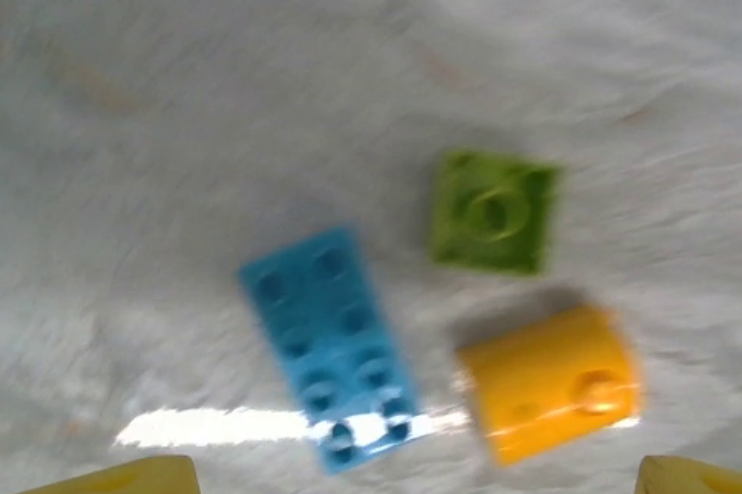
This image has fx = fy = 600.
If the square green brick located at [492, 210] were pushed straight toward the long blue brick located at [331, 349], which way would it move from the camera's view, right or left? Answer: left
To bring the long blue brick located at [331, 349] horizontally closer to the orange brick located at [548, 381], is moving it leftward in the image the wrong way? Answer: yes
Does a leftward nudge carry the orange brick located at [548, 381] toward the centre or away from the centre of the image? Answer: toward the centre
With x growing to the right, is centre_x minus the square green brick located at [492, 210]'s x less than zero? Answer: yes
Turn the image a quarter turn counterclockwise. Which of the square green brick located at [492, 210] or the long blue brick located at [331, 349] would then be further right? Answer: the long blue brick
